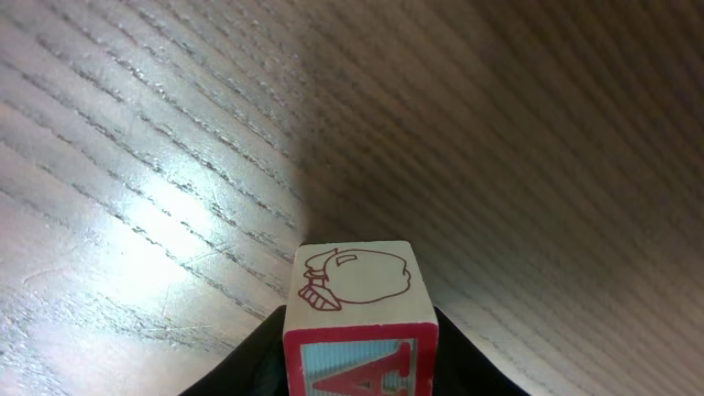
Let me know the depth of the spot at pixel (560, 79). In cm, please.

The spot at pixel (560, 79) sits about 8.0cm away.

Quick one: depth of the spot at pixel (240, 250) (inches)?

Depth: 3.7in.

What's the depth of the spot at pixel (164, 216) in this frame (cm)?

8.8cm.

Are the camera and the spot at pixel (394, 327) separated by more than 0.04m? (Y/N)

Y

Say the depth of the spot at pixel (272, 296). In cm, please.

Somewhere near 10.0cm.

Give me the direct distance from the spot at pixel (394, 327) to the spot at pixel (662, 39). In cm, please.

That's roughly 8.5cm.

